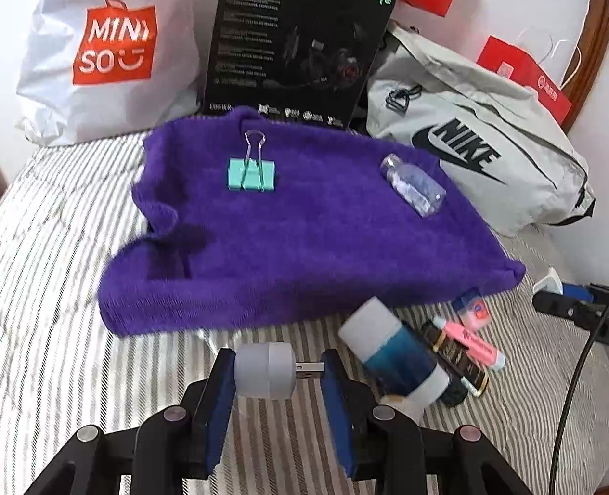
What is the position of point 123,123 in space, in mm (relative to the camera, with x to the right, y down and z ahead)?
(-202, -149, 272)

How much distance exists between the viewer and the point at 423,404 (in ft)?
0.481

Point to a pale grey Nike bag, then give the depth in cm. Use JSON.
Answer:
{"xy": [474, 140], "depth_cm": 33.3}

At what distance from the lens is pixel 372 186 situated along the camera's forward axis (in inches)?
12.80

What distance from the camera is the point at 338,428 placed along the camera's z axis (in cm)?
7.7

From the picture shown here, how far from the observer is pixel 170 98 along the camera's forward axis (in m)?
0.294

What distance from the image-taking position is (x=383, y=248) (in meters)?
0.259

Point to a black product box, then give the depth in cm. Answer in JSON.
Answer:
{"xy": [296, 45], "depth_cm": 30.6}

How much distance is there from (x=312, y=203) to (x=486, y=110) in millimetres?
306

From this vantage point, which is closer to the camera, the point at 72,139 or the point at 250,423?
the point at 250,423

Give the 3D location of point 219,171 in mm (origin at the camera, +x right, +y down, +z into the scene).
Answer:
(-79, -74, 269)

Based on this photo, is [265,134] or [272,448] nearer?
[272,448]

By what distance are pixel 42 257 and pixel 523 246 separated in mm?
604

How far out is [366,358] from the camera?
0.167m

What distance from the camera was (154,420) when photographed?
64mm

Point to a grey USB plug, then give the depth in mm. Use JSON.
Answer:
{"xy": [265, 371], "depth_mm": 99}

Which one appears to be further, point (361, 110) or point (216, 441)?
point (361, 110)

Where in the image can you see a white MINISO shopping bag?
[108,48]

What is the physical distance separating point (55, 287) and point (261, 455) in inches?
7.12

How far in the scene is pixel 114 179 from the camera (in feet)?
0.784

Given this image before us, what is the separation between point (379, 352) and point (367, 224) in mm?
142

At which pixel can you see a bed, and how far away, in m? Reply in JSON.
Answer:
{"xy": [41, 313], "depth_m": 0.139}
